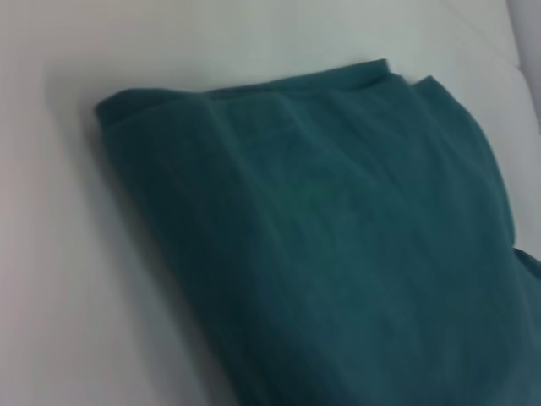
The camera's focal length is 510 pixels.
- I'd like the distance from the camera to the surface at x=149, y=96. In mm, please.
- 176 millimetres.
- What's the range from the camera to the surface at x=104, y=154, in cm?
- 17.2 centimetres.
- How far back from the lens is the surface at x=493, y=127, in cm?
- 51.5 centimetres.
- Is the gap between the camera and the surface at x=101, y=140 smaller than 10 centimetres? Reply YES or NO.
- NO.
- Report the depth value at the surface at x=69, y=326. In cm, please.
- 15.0 centimetres.
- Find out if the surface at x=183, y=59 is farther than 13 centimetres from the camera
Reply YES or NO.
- YES.
